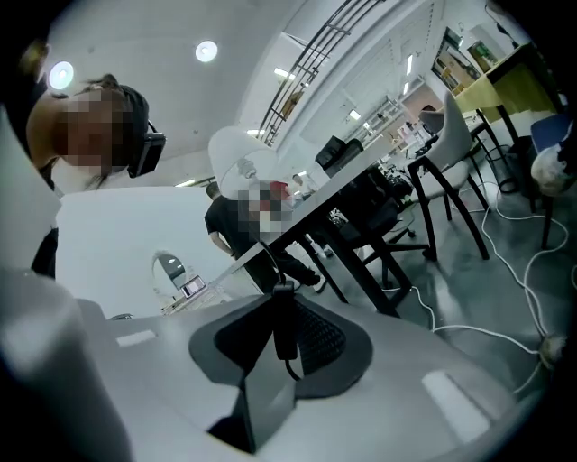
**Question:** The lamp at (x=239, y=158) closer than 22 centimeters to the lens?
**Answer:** No.

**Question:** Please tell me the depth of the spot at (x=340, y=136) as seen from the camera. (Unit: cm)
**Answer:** The camera is 376.7 centimeters from the spot at (x=340, y=136).

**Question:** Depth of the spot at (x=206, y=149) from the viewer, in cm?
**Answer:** The camera is 461.6 centimeters from the spot at (x=206, y=149).

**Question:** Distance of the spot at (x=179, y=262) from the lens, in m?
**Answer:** 1.656 meters.

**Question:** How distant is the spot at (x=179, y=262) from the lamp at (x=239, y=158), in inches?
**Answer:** Somewhere around 81.3 inches.

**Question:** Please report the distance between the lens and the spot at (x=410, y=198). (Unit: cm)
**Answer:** About 138.5 centimeters from the camera.

